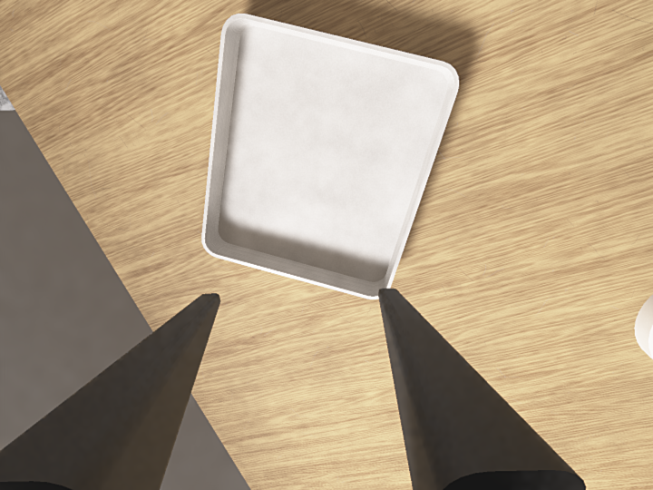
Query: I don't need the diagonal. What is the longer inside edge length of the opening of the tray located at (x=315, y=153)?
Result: 17.3 cm
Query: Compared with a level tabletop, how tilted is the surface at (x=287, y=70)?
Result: 0°
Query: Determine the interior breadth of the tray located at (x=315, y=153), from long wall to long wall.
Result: 15.5 cm
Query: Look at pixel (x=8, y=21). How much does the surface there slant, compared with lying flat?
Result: 0°
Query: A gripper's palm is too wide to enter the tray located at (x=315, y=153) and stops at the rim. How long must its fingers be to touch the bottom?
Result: 2.6 cm
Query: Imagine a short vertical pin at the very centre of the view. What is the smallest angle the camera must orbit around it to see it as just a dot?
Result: 23°
